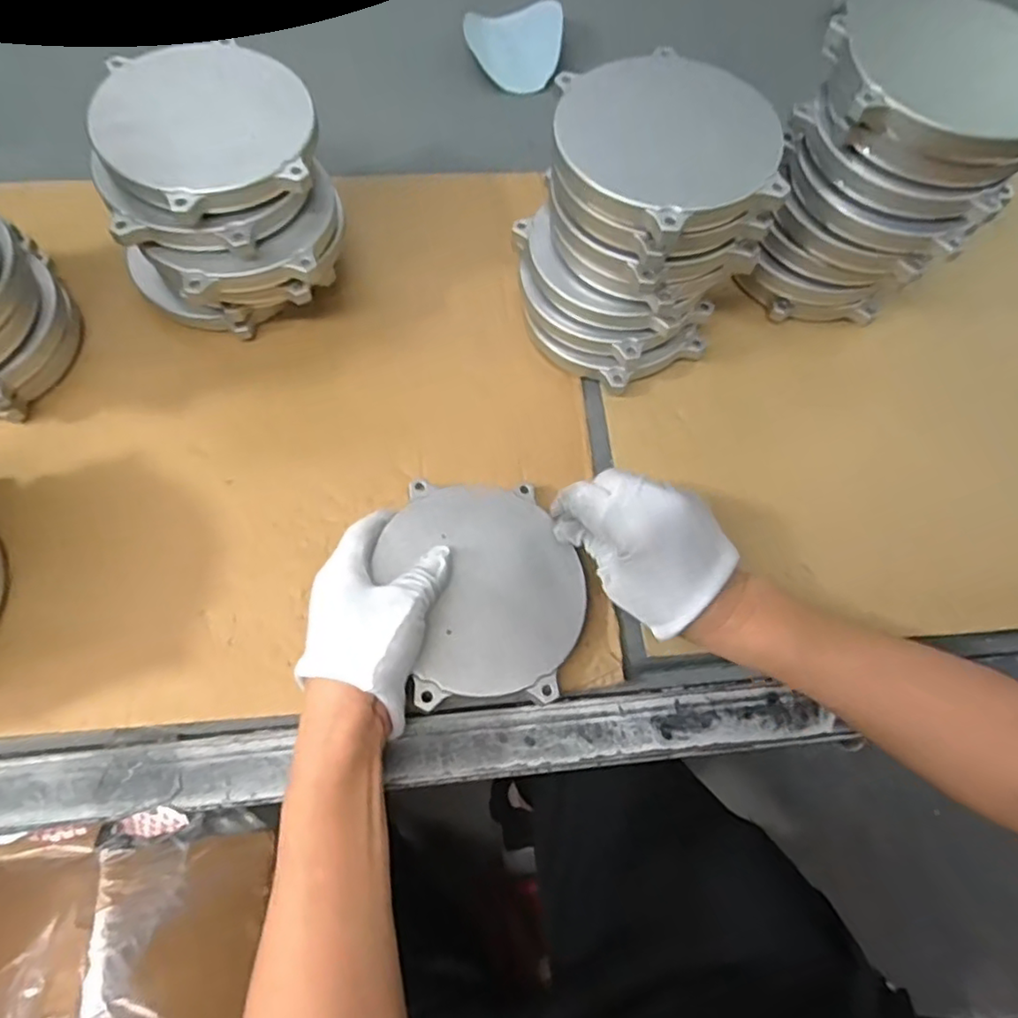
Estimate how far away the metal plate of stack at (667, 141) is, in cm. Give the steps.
Opposite edges: (553, 132), (783, 132)
Real size: about 13.5 cm
Apparent size = 783 - 553 = 230 px
Focal length: about 620 px
Depth = focal length * real size / apparent size = 620 * 13.5 / 230 = 36.4 cm
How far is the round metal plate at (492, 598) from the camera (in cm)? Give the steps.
Opposite edges: (427, 482), (427, 713)
Real size: about 13.9 cm
Apparent size = 713 - 482 = 231 px
Depth = focal length * real size / apparent size = 620 * 13.9 / 231 = 37.3 cm
